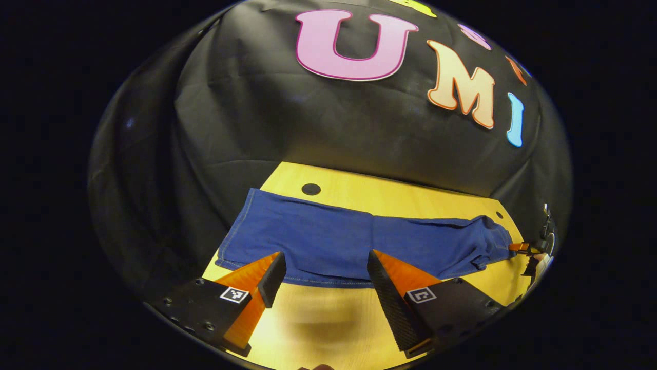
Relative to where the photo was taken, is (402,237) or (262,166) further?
(262,166)

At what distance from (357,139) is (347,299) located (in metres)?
0.406

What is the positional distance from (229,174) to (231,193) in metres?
0.097

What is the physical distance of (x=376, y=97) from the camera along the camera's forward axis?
31.7 cm

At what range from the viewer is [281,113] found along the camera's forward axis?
0.378 meters

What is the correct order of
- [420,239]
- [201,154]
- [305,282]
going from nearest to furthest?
[305,282]
[420,239]
[201,154]

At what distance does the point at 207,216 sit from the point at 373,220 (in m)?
0.621

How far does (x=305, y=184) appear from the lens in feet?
1.445

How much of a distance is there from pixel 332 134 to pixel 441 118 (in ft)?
0.984

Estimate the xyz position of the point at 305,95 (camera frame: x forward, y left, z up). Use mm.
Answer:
(337, 54, 254)

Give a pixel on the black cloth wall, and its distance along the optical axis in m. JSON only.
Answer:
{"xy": [307, 129], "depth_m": 0.407}

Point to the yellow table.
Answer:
[317,319]

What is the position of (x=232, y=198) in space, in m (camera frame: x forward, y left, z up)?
(0.582, 0.387, -0.046)

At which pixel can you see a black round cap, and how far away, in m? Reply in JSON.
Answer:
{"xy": [310, 189], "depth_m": 0.427}

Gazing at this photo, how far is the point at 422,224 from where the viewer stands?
1.134ft

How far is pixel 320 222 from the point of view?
341 mm

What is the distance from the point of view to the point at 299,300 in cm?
19.9

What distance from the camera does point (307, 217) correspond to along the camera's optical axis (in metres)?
0.348

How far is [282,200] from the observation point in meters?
0.372

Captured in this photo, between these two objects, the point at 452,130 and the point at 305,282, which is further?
the point at 452,130
